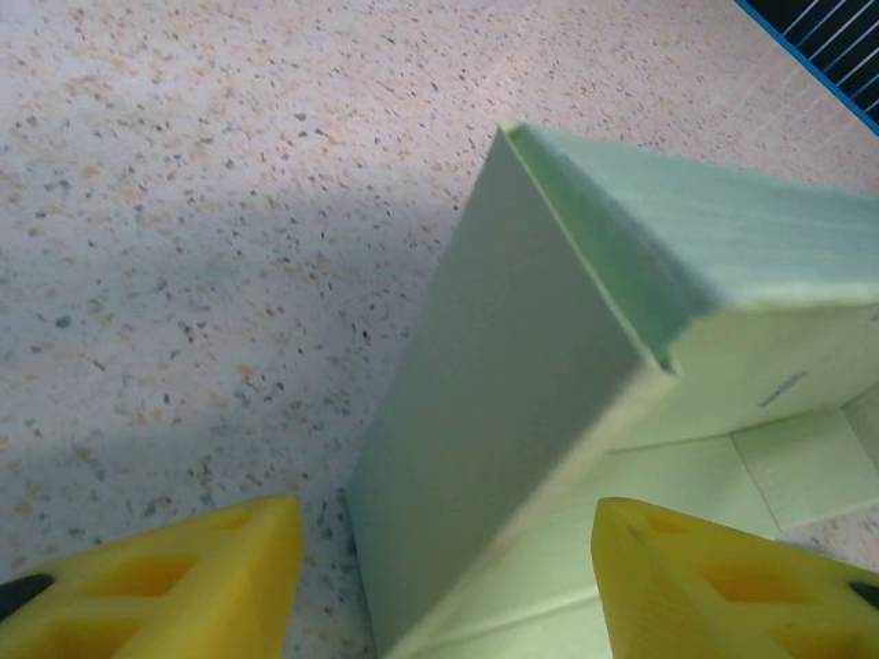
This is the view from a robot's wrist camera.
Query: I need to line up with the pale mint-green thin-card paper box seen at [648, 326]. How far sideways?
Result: right by 1.9 cm
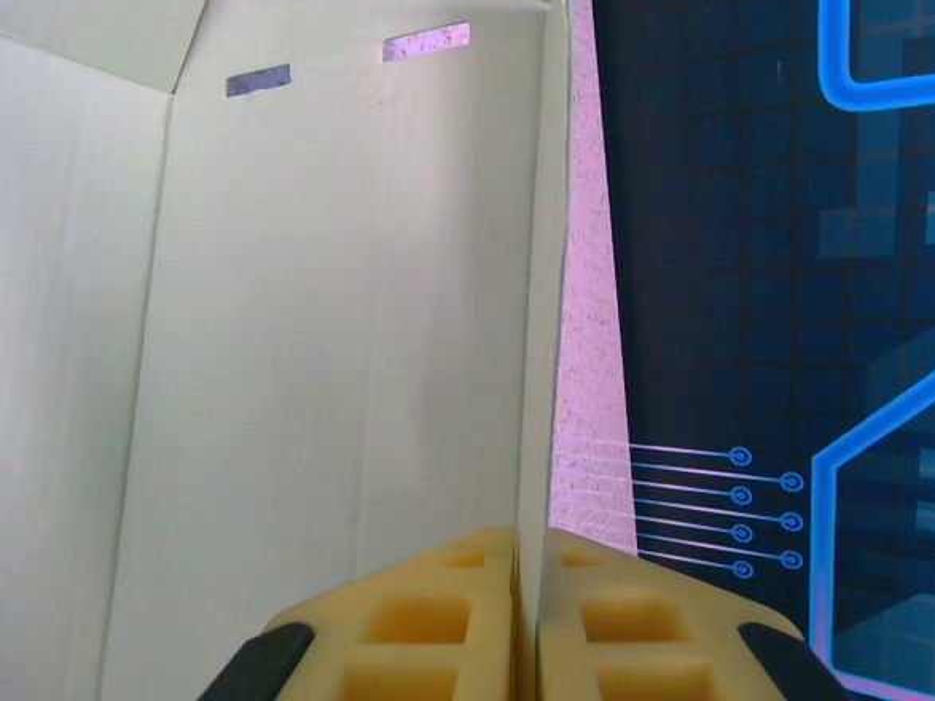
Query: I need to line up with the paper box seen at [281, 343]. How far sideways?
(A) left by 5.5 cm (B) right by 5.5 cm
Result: A
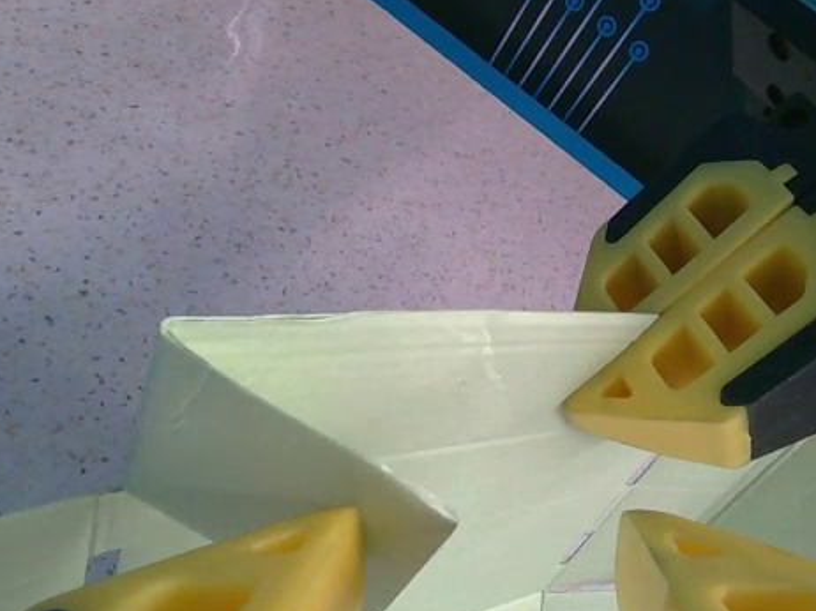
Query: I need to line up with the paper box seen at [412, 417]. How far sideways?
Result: left by 1.4 cm
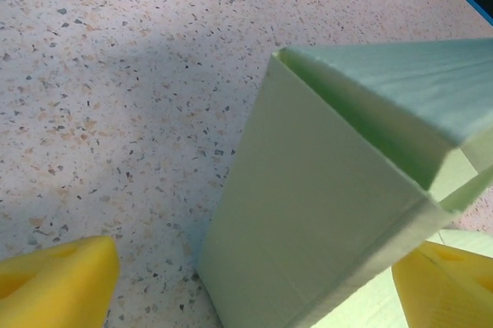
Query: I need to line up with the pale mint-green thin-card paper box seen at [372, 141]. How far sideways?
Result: right by 1.9 cm
